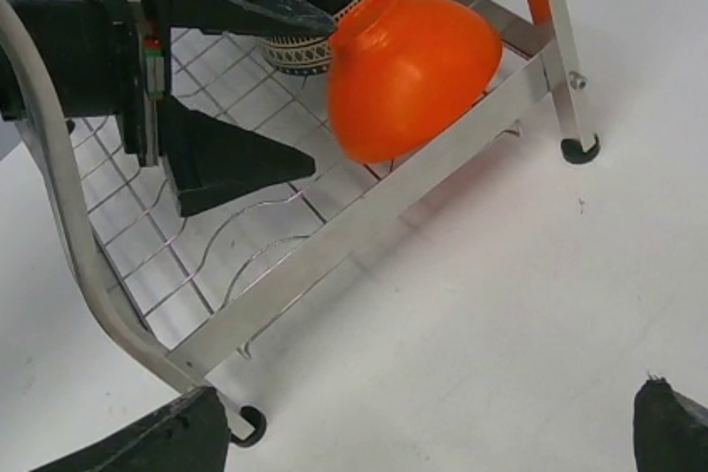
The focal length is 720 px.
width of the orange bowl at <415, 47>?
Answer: Maybe 9.8 cm.
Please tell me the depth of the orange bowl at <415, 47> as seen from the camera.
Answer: It's roughly 38.1 cm from the lens.
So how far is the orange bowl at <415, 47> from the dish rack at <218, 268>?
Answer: Roughly 20.9 cm.
